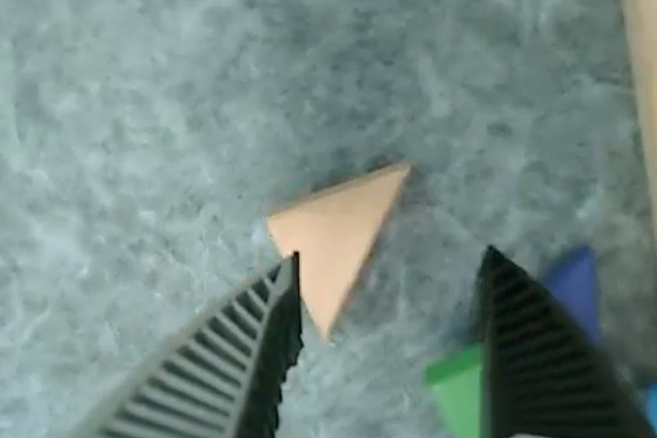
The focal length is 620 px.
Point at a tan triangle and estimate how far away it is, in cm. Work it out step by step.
Pixel: (337, 234)
Edges: (283, 209), (370, 253)
Span in the image = √((370 − 283)² + (253 − 209)²) = 97 px
Physical span ≈ 2.3 cm
Depth = focal length × physical span ÷ span in the image = 620 × 2.3 ÷ 97 = 14.7 cm
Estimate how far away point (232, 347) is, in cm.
9.7
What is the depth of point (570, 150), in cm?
14.5
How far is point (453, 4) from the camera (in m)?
0.137
